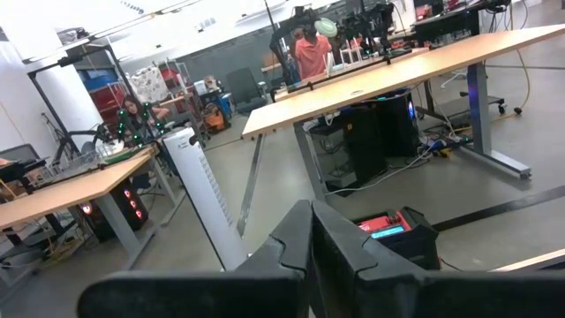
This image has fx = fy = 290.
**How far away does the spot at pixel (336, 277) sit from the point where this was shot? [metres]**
0.07 metres

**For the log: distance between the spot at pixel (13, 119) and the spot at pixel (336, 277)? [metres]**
4.17 metres

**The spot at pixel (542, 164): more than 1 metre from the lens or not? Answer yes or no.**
Yes

